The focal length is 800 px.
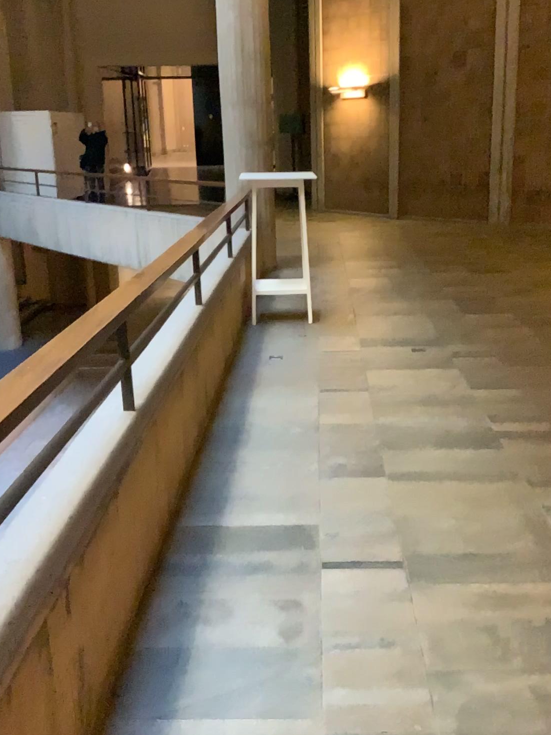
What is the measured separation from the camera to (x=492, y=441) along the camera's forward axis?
394 centimetres

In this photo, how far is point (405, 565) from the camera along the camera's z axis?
114 inches

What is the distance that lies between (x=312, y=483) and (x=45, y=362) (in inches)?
67.8

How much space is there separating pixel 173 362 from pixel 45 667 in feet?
6.12

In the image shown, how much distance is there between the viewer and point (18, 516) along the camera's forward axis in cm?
221

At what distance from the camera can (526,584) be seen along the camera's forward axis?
275cm

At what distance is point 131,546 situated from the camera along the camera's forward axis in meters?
2.72

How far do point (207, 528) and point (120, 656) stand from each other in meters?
0.84

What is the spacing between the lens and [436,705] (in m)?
2.23

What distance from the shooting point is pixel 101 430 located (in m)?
2.65

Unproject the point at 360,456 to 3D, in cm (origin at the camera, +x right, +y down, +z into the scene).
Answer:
(41, 42, 383)

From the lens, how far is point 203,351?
169 inches

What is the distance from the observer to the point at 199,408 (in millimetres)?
4092

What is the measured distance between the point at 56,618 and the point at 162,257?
71.9 inches

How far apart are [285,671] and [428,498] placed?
1.22 m

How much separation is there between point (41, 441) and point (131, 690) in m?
0.79

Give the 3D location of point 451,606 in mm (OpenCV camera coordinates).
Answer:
(576, 784, 2654)

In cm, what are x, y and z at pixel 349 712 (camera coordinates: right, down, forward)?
(20, 93, 222)
